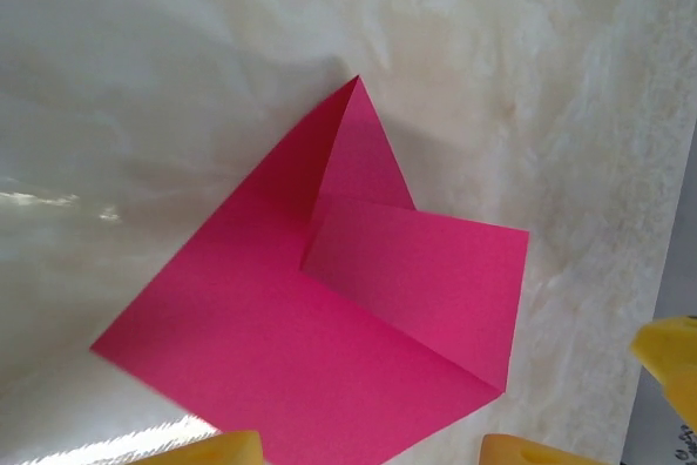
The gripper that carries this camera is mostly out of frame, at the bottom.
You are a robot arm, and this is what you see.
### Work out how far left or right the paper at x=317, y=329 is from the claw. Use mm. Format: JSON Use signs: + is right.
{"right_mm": -17}

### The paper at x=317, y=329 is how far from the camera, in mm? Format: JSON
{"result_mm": 143}

